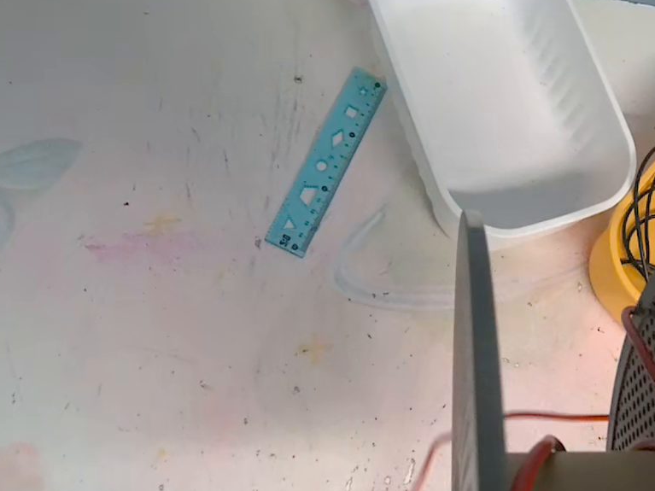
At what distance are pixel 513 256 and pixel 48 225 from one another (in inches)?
13.02

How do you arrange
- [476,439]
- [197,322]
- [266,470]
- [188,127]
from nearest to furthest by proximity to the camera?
1. [476,439]
2. [266,470]
3. [197,322]
4. [188,127]

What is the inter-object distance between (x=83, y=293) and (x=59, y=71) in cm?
16.1

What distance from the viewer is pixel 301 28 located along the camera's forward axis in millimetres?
511

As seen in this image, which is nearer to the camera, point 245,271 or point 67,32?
point 245,271

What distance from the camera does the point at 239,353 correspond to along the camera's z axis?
0.424 m

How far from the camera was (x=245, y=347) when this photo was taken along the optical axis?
1.393ft

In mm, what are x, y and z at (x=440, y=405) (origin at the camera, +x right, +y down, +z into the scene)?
(83, 110, 408)

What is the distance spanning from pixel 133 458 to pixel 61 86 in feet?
0.844

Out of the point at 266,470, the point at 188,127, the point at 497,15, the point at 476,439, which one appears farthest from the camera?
the point at 497,15

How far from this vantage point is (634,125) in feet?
1.601

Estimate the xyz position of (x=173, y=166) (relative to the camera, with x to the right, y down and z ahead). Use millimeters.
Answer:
(-104, -51, 470)

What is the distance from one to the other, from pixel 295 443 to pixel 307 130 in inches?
8.82

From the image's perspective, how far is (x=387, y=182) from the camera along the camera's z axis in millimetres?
466

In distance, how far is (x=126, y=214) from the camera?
1.500 ft

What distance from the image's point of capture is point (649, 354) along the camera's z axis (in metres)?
0.152

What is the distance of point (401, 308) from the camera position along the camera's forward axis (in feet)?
1.418

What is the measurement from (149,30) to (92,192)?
131mm

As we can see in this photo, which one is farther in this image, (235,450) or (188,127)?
(188,127)

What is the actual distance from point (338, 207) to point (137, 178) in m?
0.141

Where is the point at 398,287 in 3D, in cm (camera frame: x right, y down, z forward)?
(5.6, 3.2, 43.8)

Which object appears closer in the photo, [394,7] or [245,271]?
[245,271]

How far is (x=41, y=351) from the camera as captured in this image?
16.80 inches
